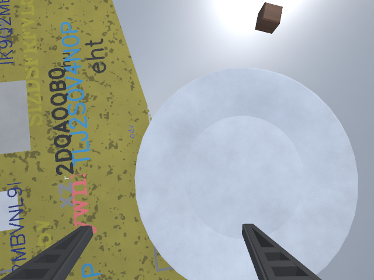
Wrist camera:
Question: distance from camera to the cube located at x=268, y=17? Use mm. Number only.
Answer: 263

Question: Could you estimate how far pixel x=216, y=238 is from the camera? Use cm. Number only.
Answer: 25.0

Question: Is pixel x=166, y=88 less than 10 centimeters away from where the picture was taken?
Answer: No.

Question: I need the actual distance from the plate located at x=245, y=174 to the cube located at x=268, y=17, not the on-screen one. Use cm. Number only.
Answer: 19.8

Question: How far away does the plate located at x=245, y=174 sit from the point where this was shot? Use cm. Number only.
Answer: 26.2

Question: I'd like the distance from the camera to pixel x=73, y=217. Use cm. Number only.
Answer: 24.7

